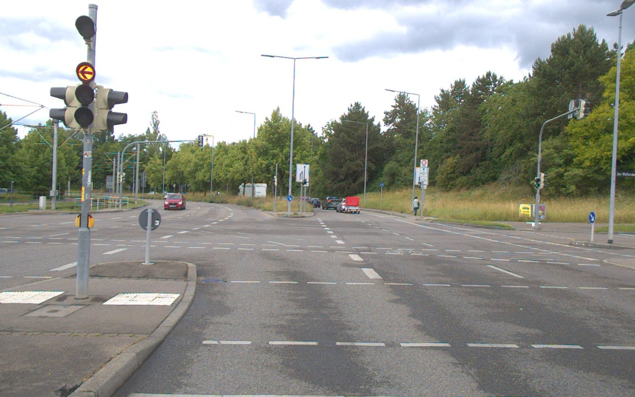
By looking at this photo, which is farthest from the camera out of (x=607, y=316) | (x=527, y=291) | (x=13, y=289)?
(x=527, y=291)

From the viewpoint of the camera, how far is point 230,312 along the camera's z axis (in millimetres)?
7531

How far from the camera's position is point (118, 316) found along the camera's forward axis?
6.93 m

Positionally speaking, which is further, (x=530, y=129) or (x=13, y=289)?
(x=530, y=129)

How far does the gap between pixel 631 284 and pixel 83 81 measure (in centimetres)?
980

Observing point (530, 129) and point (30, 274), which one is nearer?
point (30, 274)

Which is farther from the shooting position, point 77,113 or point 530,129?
point 530,129

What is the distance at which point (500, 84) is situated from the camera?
69436 millimetres

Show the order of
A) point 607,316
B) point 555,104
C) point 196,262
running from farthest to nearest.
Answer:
point 555,104 > point 196,262 > point 607,316

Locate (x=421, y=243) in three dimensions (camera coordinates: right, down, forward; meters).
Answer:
(3.59, 1.49, 19.84)

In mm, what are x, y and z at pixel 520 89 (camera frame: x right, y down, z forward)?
(23199, -11898, 65691)

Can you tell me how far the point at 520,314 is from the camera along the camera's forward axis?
760 cm

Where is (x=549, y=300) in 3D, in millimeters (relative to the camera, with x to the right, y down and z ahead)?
(3553, 1487, 8814)

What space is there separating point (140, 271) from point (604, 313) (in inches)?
301

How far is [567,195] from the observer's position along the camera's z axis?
165 feet

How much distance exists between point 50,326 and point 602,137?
1924 inches

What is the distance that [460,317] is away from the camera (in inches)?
289

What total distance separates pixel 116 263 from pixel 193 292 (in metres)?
3.14

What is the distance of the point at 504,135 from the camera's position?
63.3 metres

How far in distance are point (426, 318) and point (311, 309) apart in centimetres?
152

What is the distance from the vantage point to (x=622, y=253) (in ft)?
56.7

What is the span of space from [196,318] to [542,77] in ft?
178

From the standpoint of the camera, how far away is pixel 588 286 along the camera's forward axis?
33.6 ft
